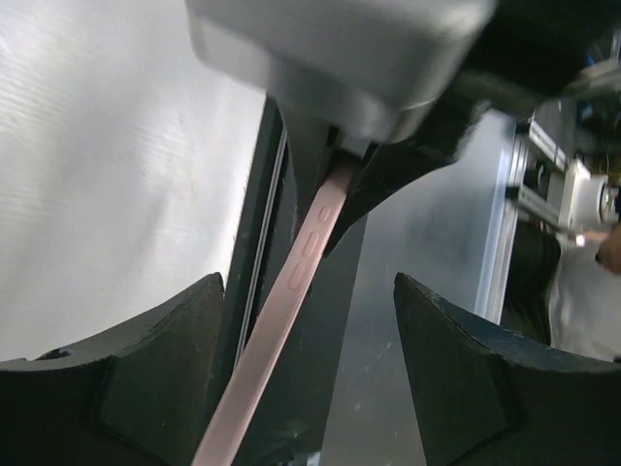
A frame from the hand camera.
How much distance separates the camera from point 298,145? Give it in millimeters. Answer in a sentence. The estimated depth of point 298,145 from the camera is 151 mm.
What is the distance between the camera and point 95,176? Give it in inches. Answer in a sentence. The depth of point 95,176 is 10.5 in.
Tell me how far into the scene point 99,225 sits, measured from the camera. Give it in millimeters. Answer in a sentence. Point 99,225 lies at roughly 271 mm from the camera.
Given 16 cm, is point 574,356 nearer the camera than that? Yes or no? Yes.
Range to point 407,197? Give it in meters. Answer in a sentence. The camera sees point 407,197 at a depth of 0.513 m.
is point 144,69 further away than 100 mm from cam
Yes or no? Yes.
